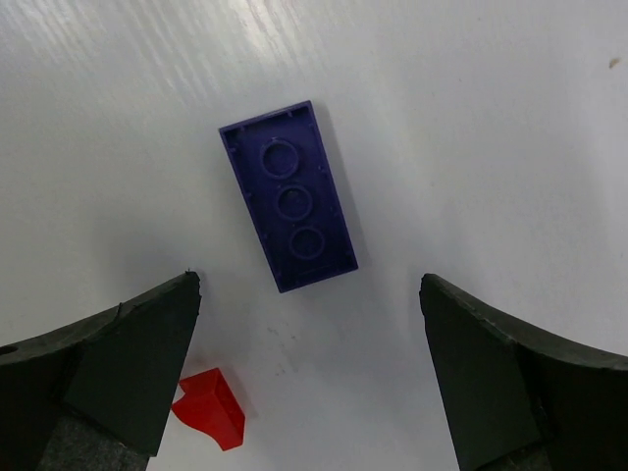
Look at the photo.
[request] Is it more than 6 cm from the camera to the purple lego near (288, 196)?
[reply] yes
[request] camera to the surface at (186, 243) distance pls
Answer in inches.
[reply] about 5.8 in
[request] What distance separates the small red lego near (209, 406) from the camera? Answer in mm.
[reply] about 161 mm
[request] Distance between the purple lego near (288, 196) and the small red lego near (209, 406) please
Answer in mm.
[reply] about 95 mm
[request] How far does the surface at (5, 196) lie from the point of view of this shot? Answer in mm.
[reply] about 134 mm
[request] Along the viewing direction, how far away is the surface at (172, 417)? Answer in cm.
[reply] about 17.4 cm
